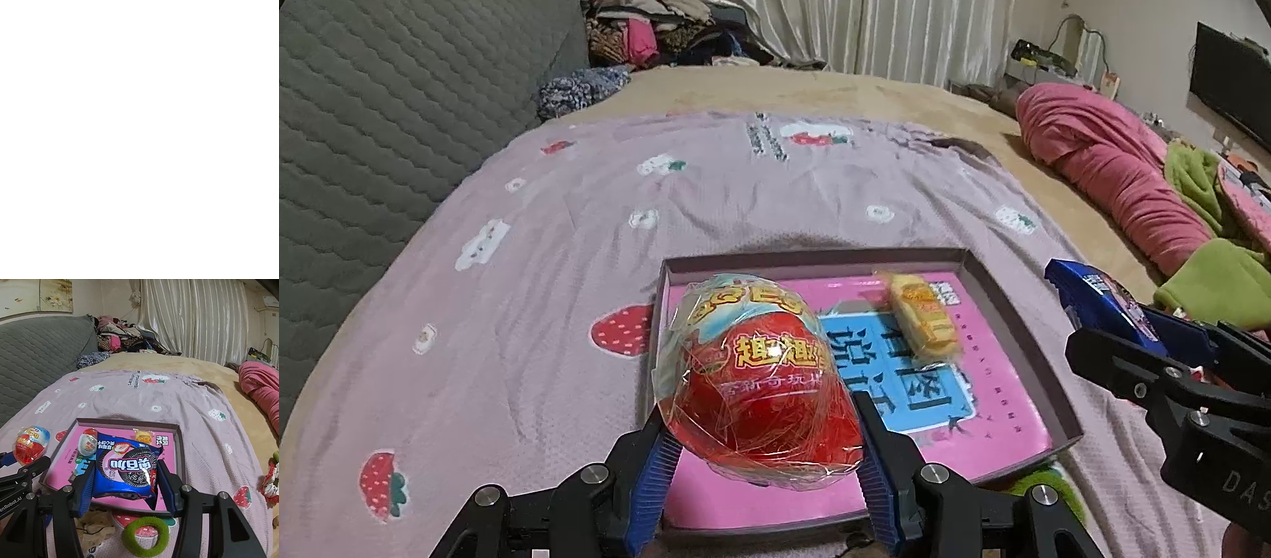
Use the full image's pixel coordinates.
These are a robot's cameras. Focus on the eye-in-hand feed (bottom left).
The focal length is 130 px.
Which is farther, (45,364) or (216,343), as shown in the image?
(216,343)

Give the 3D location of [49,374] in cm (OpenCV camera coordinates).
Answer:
(-62.7, -33.0, 74.8)

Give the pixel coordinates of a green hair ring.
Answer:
[145, 535]

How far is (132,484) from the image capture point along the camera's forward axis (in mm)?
87

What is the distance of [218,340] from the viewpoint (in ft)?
6.13

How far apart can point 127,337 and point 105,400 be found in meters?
1.50

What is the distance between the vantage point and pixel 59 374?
32.98 inches

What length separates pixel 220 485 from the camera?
223mm

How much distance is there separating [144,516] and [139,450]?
0.16 metres

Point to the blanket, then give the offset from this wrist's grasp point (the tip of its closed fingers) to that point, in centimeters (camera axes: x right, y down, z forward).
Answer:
(204, 429), offset (20.8, -1.7, 24.0)

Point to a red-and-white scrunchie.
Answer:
[272,481]

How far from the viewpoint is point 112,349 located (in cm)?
144.8

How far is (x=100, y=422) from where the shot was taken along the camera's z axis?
1.225 ft

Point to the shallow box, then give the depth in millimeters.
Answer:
[180, 450], 295 millimeters

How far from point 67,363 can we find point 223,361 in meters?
2.69

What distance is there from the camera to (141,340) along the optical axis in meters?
1.58

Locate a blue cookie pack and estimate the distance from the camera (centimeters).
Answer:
(128,463), 10.0 centimeters

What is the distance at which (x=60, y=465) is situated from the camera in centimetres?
27.0

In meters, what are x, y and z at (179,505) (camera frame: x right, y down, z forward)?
(0.024, 0.048, 0.060)

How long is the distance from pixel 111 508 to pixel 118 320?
2.22m

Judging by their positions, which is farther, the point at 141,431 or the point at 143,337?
the point at 143,337
